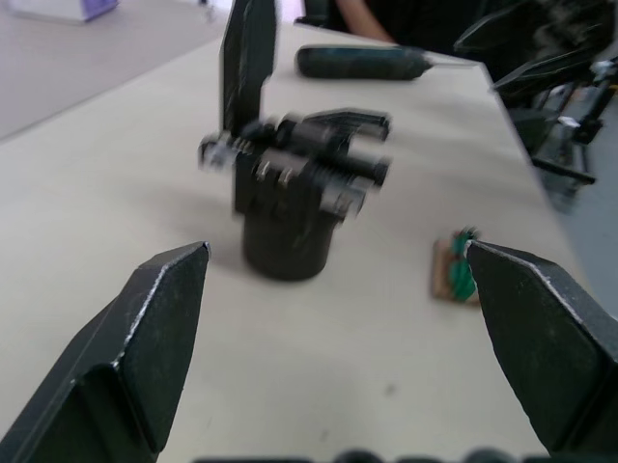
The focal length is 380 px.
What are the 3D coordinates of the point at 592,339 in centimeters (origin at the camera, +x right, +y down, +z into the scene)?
(4.5, 1.7, 6.0)

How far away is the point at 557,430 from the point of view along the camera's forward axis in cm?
6.7

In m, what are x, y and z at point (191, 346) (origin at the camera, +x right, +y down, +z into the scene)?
(-0.027, 0.027, 0.087)

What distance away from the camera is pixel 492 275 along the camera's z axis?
0.09 metres

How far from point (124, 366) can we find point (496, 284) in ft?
0.26

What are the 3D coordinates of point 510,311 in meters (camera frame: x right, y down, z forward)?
(0.043, 0.017, 0.081)

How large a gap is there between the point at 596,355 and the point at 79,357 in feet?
0.26

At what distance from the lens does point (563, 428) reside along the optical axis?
0.07 m

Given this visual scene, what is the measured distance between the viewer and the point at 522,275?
0.252ft

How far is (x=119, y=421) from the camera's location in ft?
0.20

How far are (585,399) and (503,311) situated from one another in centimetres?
2.5

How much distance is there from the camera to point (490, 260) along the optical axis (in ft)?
0.30

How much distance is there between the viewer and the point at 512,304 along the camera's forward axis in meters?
0.08

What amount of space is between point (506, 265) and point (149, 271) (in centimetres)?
7.5

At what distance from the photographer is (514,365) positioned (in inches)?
3.16

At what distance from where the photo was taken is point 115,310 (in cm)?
6.5

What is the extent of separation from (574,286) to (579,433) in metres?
0.03

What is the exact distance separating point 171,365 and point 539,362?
0.07 meters
